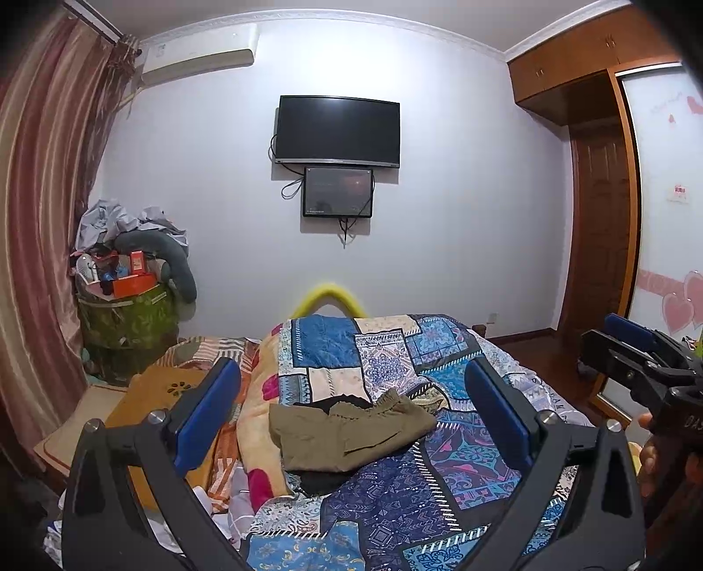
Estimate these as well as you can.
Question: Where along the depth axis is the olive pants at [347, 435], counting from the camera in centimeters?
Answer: Maybe 48.0 cm.

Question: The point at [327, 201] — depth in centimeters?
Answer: About 145.8 cm.

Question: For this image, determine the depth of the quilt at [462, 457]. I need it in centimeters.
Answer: Roughly 37.3 cm from the viewpoint.

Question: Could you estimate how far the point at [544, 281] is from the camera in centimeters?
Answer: That's 195.2 cm.

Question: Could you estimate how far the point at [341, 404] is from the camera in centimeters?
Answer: Approximately 58.2 cm.

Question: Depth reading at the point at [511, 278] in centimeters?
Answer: I'd estimate 187.1 cm.

